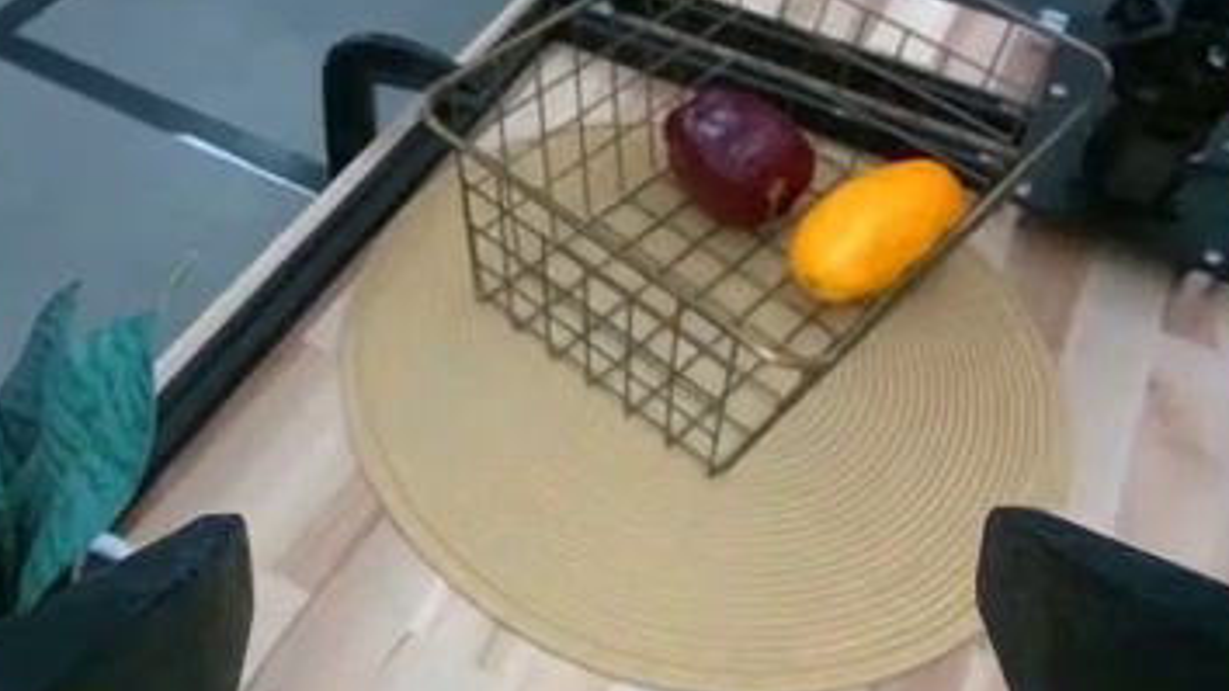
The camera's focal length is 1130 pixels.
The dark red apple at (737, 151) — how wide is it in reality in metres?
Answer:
I'd say 0.082 m.
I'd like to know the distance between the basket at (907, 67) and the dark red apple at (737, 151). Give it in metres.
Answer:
Just about 0.199 m.
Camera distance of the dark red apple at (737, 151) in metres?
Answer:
About 0.603 m from the camera.
